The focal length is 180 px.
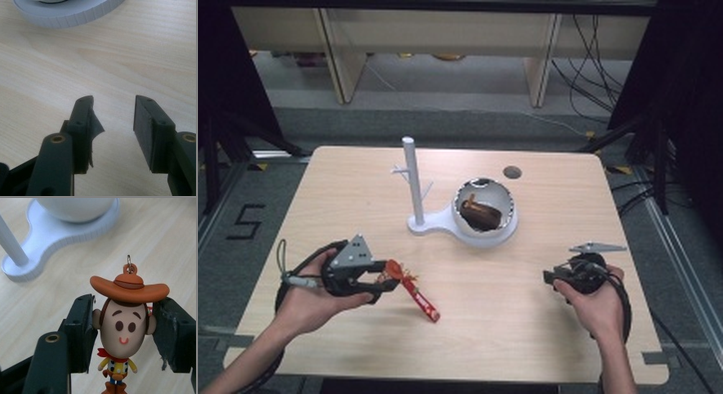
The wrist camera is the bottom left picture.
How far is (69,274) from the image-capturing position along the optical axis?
0.26 meters

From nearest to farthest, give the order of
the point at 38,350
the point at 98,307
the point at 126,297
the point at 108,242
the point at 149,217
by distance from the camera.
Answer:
1. the point at 38,350
2. the point at 126,297
3. the point at 98,307
4. the point at 108,242
5. the point at 149,217

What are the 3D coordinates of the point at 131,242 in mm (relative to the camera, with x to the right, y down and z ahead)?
(53, -84, 277)

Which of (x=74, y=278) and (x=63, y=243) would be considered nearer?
(x=74, y=278)

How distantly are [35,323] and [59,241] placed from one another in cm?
13.1

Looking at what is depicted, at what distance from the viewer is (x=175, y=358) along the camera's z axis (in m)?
0.07

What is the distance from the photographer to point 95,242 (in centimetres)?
28.5

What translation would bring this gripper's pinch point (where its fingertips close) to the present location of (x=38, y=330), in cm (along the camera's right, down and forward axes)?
(-8.9, 3.3, 10.6)

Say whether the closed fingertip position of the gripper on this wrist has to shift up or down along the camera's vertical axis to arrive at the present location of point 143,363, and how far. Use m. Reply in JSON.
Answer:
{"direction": "down", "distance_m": 0.064}

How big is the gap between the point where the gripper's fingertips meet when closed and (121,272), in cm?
14.3

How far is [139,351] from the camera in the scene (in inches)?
7.54

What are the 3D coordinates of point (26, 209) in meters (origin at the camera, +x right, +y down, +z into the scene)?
(-0.138, -0.167, 0.351)

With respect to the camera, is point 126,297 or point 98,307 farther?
point 98,307

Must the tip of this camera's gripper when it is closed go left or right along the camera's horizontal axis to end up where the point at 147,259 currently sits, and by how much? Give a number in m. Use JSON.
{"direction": "right", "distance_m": 0.056}

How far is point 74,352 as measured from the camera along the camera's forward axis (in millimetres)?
76

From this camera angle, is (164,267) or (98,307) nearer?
(98,307)

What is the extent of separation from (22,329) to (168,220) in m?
0.28

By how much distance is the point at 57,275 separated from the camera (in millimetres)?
258

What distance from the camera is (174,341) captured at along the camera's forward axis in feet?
0.24

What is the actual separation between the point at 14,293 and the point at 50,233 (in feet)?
0.36

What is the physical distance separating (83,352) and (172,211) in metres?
0.32

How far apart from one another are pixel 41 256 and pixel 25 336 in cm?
11.5

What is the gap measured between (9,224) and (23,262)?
0.417 ft

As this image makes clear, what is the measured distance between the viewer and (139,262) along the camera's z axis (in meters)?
0.25

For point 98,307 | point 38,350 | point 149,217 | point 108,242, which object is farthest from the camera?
point 149,217

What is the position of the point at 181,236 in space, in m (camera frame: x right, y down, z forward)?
(0.133, -0.096, 0.274)

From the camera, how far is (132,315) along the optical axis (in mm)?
89
